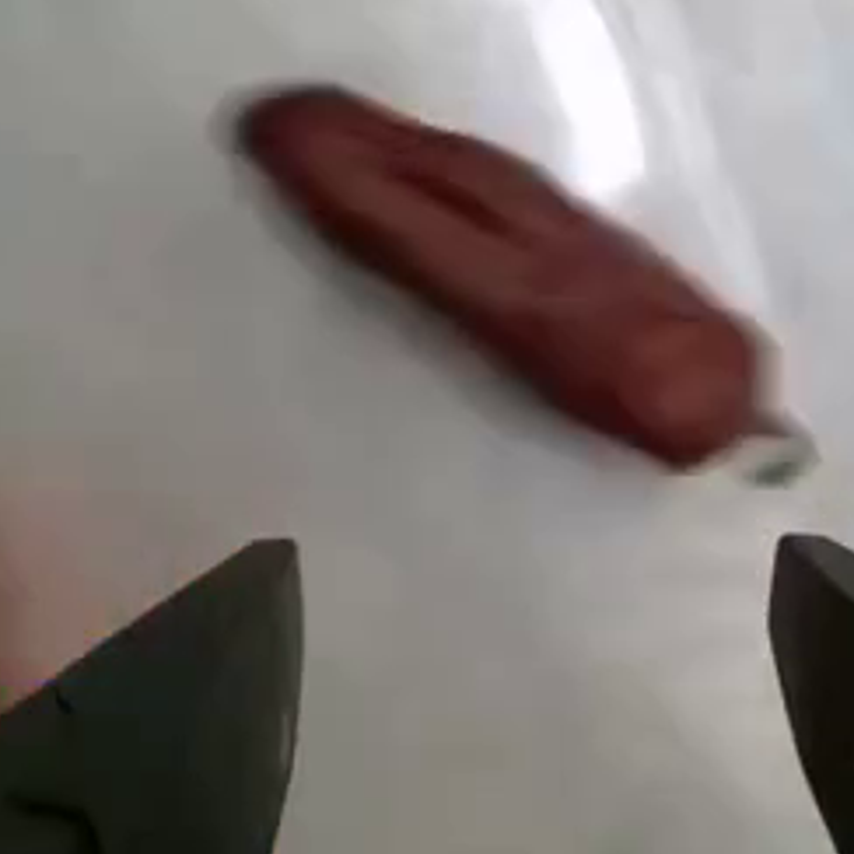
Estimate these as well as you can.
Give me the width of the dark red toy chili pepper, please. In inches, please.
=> 1.3
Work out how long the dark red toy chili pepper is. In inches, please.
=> 4.8
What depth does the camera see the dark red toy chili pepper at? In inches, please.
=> 9.3
